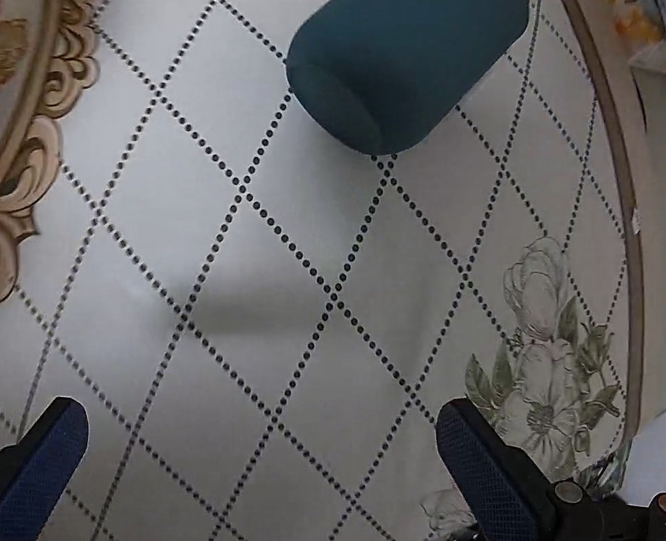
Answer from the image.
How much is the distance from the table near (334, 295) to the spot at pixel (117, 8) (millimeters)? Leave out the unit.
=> 247
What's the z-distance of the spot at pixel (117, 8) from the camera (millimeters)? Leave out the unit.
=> 221
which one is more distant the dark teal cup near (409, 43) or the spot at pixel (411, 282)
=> spot at pixel (411, 282)
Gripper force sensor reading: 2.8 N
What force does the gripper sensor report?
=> The gripper sensor reports a force of 2.8 N.
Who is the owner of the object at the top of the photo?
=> The photo does not show who owns that object, so I cannot tell.
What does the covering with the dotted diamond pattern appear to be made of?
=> It appears to be made of smooth plastic or vinyl.
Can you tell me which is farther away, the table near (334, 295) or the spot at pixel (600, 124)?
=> spot at pixel (600, 124)
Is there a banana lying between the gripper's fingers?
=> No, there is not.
